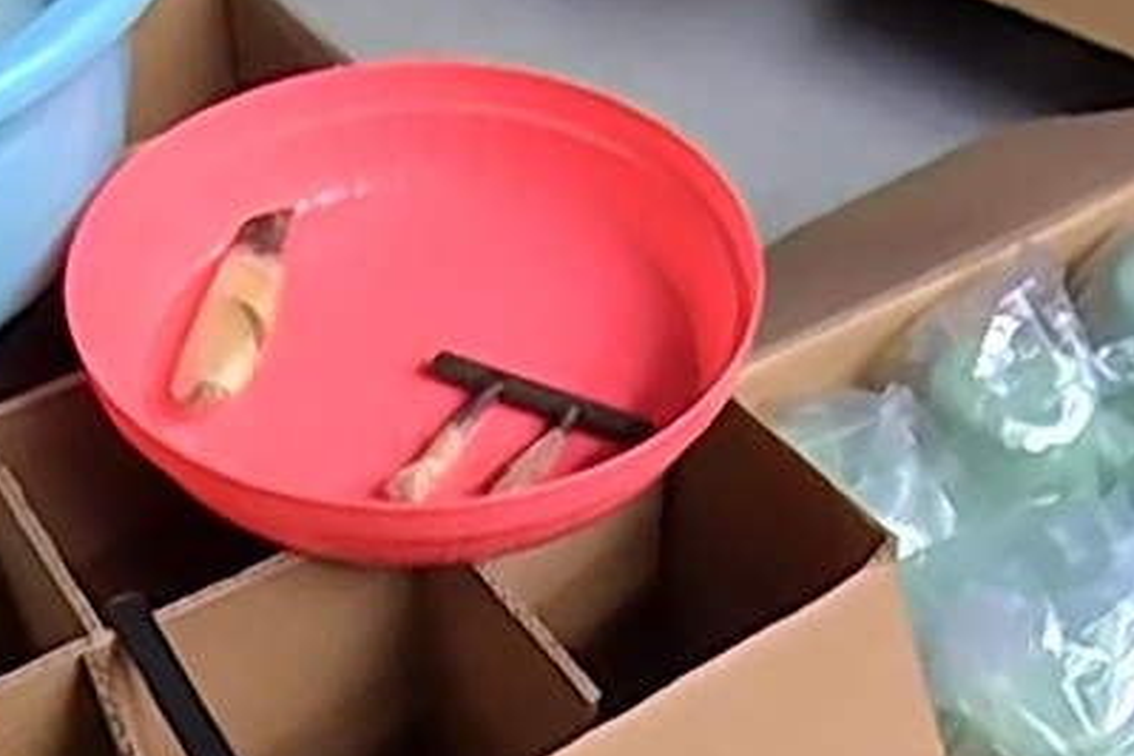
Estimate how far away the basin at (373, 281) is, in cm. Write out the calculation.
Edge pixels: (64, 302), (763, 302)
True span ≈ 24.3 cm
Apparent span = 763 − 64 = 699 px
Focal length ≈ 1690 px
Distance from the camera = focal length × true span / apparent span = 1690 × 24.3 / 699 = 58.8 cm
